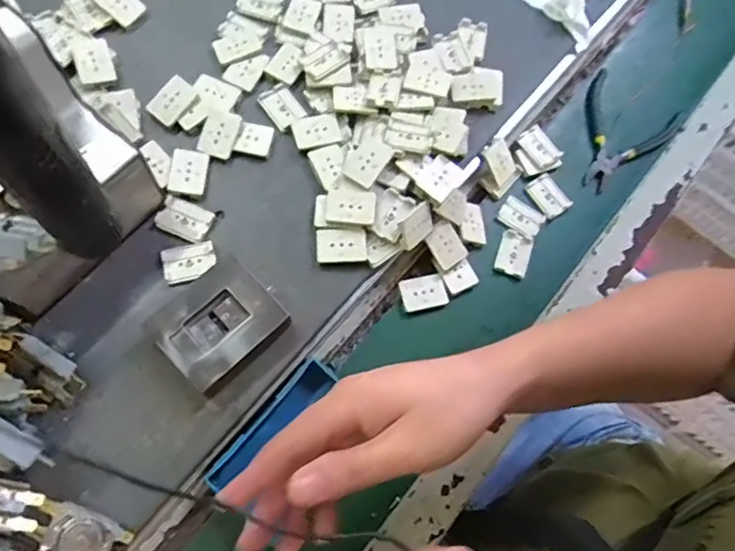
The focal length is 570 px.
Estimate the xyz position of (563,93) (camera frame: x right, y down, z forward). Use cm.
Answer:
(19.5, -18.1, 57.3)

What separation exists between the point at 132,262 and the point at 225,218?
77 millimetres

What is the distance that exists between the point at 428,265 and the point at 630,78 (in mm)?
292

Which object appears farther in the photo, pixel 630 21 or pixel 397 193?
pixel 630 21

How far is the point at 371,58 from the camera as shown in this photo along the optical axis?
18.97 inches

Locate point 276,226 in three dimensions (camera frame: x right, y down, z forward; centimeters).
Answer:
(-7.1, -3.8, 44.6)

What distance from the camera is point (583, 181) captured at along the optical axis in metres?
0.526

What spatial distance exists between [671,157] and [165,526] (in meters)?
0.543

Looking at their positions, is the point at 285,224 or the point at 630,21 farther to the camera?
the point at 630,21

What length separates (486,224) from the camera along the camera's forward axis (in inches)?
19.85

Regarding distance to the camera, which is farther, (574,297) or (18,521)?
(574,297)

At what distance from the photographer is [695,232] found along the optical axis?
1033 millimetres

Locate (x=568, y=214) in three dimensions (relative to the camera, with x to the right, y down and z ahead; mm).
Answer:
(179, -55, 512)

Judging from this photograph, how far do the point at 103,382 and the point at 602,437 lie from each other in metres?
0.461

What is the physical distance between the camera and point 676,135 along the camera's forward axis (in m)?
0.556

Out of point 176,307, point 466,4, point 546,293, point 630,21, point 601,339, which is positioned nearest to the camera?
point 601,339

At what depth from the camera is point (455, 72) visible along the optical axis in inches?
19.38

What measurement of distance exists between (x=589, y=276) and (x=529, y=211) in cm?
7.7

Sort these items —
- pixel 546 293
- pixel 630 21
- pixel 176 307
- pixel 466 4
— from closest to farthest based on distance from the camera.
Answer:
pixel 176 307
pixel 546 293
pixel 466 4
pixel 630 21

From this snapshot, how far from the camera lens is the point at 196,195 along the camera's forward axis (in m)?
0.442

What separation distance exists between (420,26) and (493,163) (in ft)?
0.439

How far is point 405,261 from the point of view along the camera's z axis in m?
0.481

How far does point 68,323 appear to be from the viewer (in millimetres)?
417
